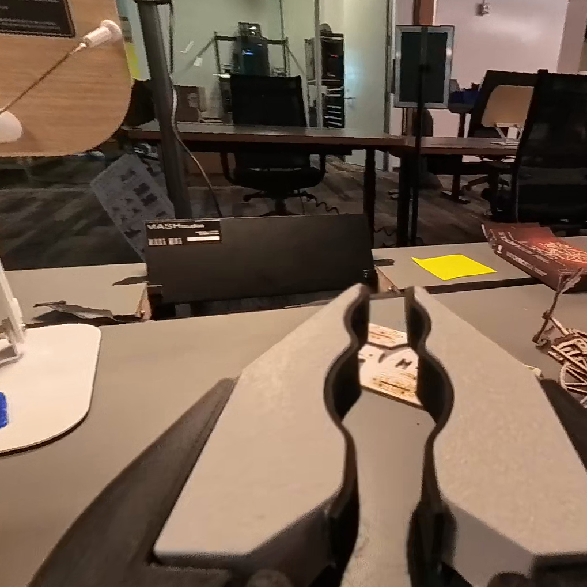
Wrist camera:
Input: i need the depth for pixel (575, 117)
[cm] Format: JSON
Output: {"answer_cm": 190.6}
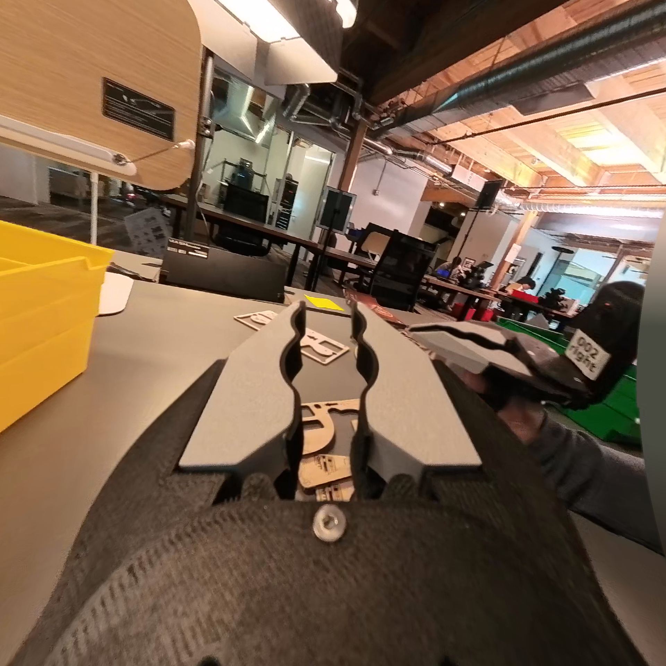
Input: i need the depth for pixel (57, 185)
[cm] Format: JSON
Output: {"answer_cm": 416.6}
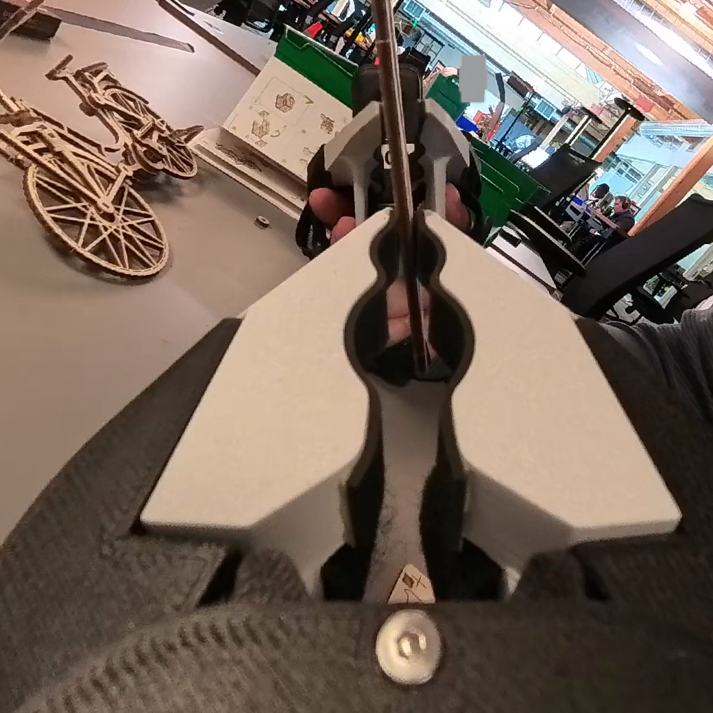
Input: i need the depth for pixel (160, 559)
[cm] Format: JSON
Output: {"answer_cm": 6.8}
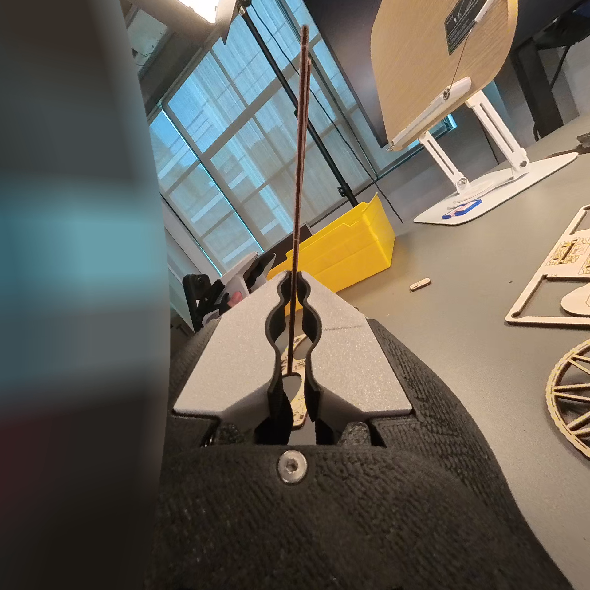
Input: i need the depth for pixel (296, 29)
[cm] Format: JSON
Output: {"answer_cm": 230.5}
